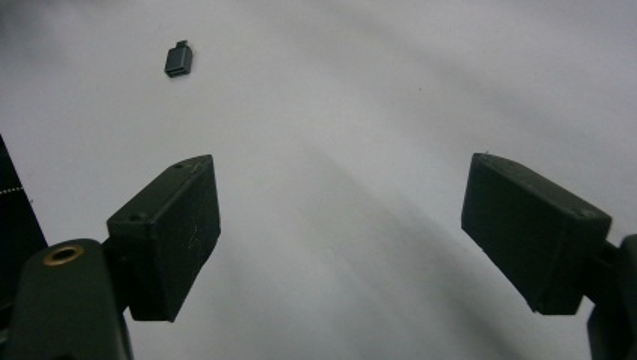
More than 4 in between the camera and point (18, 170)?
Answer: Yes.
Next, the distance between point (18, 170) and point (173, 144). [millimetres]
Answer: About 108 mm.
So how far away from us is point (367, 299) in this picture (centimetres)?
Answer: 12.1 cm or so.
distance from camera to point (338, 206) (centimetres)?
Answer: 14.0 cm or so.
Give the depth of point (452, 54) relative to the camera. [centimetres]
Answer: Approximately 16.3 cm.
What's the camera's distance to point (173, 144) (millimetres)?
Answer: 179 mm from the camera.
